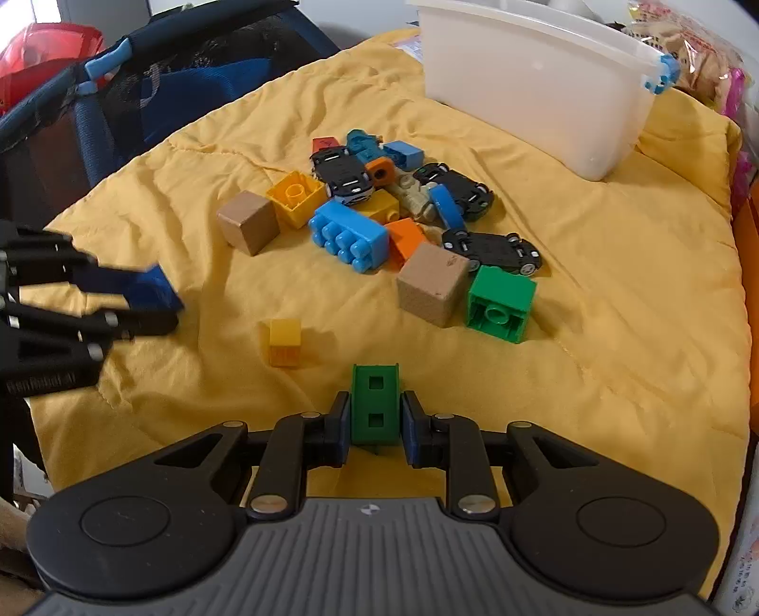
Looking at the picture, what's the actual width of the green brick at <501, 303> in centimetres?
~3.3 centimeters
